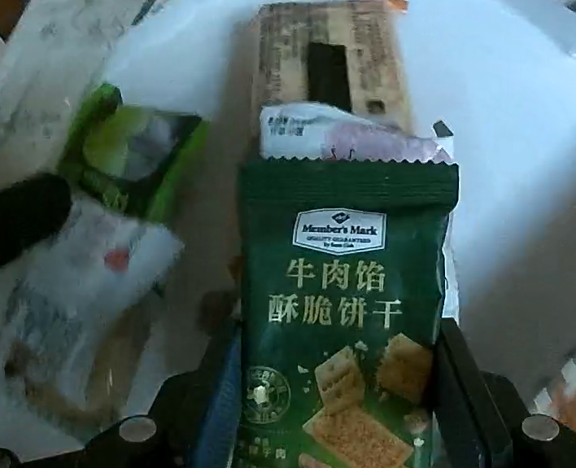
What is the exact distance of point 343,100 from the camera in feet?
0.561

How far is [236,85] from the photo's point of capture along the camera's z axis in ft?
0.686

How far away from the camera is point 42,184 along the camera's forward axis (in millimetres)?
125

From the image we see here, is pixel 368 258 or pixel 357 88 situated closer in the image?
pixel 368 258

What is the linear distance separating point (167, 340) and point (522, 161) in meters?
0.147

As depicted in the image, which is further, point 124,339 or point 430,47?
point 430,47

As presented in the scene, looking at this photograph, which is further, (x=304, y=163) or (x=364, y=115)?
(x=364, y=115)

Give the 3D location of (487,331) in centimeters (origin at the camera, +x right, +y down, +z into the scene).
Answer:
(6.5, 3.3, 15.4)

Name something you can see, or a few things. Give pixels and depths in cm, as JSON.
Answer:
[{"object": "light green packet", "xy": [129, 158], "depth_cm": 17.2}, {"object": "small white-pink packet", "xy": [325, 133], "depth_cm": 13.0}, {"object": "tan long packet", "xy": [333, 60], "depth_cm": 18.0}, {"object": "green biscuit packet", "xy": [345, 329], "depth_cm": 11.1}]

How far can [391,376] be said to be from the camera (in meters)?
0.107

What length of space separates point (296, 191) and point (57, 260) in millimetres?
82

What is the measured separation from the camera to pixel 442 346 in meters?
0.104

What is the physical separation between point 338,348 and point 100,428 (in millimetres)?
97

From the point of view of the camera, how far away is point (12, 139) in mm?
130

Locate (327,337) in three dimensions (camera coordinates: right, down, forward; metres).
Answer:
(0.009, 0.023, 0.111)

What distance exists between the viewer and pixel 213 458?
0.085 meters

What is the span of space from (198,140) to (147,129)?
0.021m

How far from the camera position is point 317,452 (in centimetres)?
10.6
